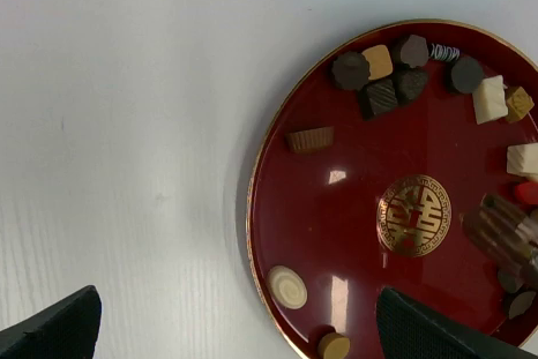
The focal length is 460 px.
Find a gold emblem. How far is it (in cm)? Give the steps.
Position in the image: (415, 209)
Edges: (408, 255), (419, 175)
Size in the image = sqrt((419 - 408)^2 + (255 - 175)^2) = 81 px
Actual size ≈ 6.8 cm
Distance = focal length * actual size / size in the image = 460 * 6.8 / 81 = 38.6 cm
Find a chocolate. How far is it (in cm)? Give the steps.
Position in the image: (351, 67)
Edges: (350, 52), (350, 89)
Size in the image = 89 - 52 = 37 px
Actual size ≈ 2.7 cm
Distance = focal length * actual size / size in the image = 460 * 2.7 / 37 = 33.6 cm
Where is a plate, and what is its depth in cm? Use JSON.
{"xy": [320, 221], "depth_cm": 36.5}
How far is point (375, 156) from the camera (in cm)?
36.7
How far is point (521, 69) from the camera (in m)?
0.365
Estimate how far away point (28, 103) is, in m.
0.311
